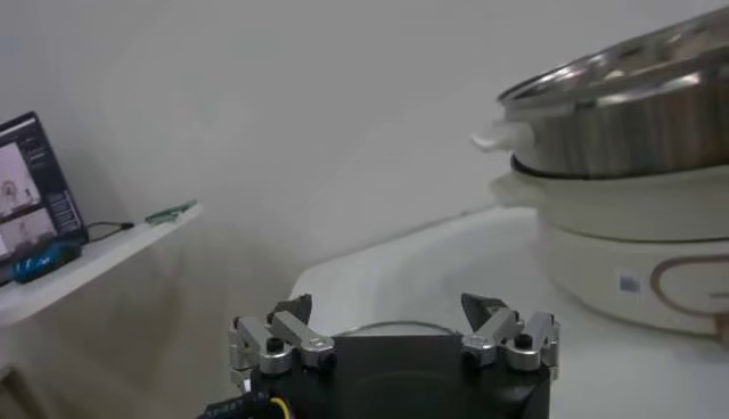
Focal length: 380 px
Input: Find the distance between the steamer seen at [638, 109] and the camera. Report lengths in centimeters. Round it. Answer in JSON.
Output: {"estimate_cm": 25}
Input: How much distance separates the camera from pixel [81, 331] in centimeters? Round it. Answer in JSON.
Output: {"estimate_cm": 87}
Input: At what distance from the camera does pixel [49, 44] appear in centimeters? Round it. Answer in JSON.
Output: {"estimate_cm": 69}
Input: Using depth, how far is pixel [81, 331] from the steamer seen at [638, 109] in centimeters? Round it. Answer in JSON.
Output: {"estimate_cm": 111}
Input: Compute the norm of the vector from pixel [47, 58] to pixel [456, 120]. Report lengths in centimeters. Round it. Answer in JSON.
Output: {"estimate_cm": 77}
